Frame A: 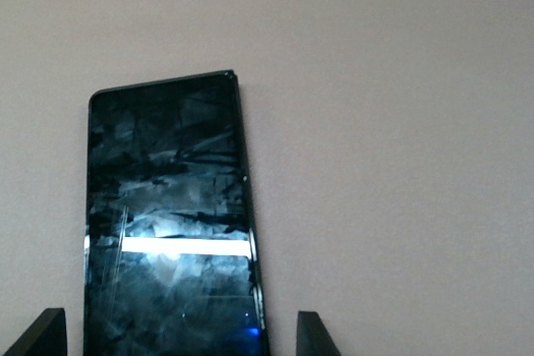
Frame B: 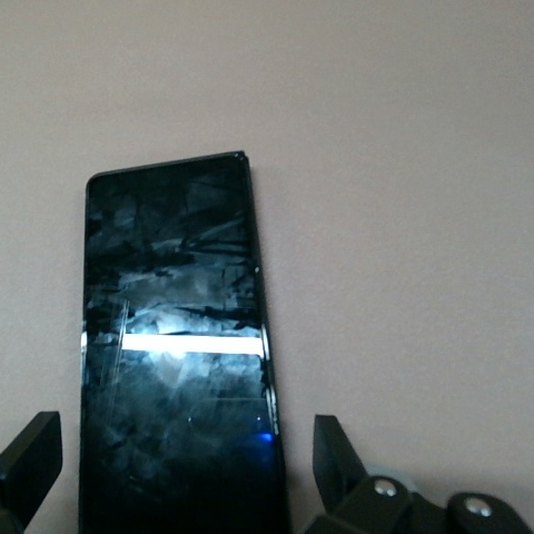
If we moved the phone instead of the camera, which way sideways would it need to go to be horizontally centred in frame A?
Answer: right
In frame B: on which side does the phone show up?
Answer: left
